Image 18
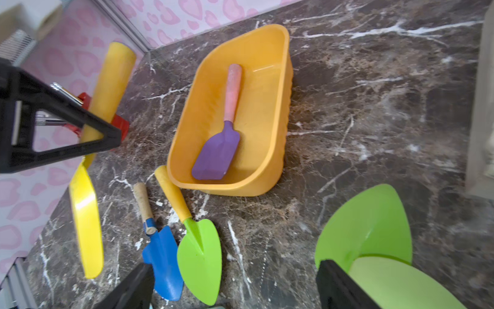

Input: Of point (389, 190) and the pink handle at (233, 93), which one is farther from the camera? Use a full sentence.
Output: Depth comparison of the pink handle at (233, 93) and point (389, 190): the farther is the pink handle at (233, 93).
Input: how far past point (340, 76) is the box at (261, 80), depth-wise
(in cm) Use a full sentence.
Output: Relative to point (340, 76), the box at (261, 80) is further back by 6.0 centimetres.
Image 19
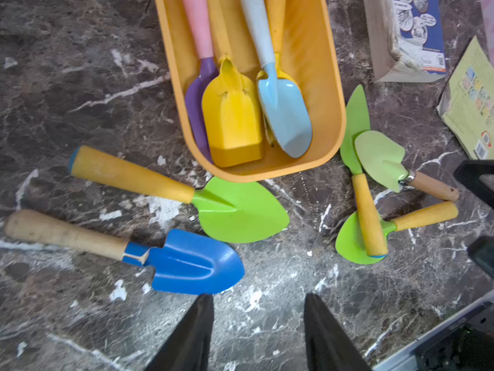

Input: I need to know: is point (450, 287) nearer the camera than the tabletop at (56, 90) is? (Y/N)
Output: N
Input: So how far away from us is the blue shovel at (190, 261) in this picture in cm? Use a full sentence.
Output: The z-distance from the camera to the blue shovel at (190, 261) is 23.2 centimetres.
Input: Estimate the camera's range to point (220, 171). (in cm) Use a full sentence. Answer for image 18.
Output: Measured from the camera, point (220, 171) is 29.4 centimetres away.
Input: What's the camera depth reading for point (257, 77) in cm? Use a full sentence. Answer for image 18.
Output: From the lens, point (257, 77) is about 36.3 centimetres away.
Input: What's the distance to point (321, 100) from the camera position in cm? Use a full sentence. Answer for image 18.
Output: Seen from the camera, point (321, 100) lies at a depth of 29.3 centimetres.
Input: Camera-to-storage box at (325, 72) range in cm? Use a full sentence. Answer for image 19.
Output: Relative to the camera, the storage box at (325, 72) sits at a depth of 22.5 centimetres.
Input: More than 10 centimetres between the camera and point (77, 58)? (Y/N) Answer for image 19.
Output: Y
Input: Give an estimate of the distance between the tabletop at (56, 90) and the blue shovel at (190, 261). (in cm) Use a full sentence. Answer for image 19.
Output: The estimated distance from the blue shovel at (190, 261) to the tabletop at (56, 90) is 19.5 centimetres.
